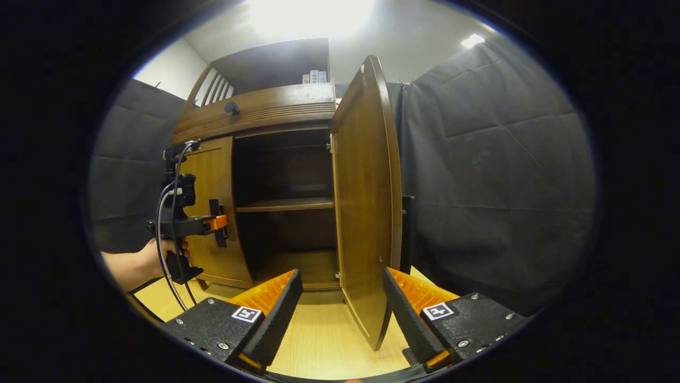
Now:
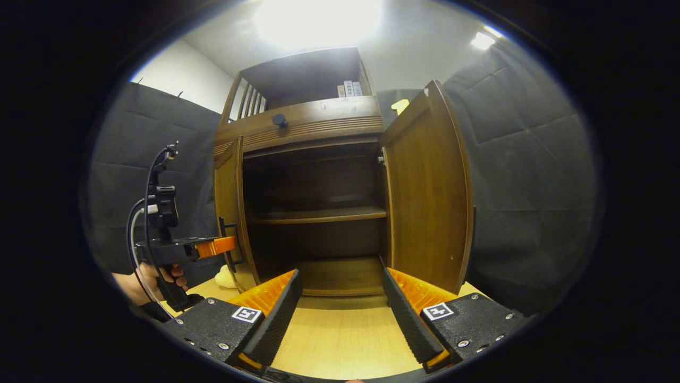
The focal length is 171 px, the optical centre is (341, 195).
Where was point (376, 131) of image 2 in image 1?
[327, 118]
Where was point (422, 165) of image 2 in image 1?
[356, 150]
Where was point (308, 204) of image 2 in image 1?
[265, 193]
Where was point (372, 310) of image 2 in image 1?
[327, 307]
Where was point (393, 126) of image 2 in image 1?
[338, 110]
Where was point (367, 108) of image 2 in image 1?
[321, 95]
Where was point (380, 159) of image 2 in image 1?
[328, 146]
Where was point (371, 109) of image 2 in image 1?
[325, 96]
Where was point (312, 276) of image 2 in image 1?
[266, 267]
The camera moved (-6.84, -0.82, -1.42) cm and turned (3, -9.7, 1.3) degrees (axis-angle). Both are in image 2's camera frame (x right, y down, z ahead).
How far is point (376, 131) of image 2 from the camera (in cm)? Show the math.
Match in image 1: (327, 118)
Lens distortion: too large to triangulate
Depth by eye ≈ 42.9 cm
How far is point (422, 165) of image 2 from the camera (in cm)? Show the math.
Match in image 1: (356, 150)
Lens distortion: too large to triangulate
Depth by eye ≈ 24.7 cm
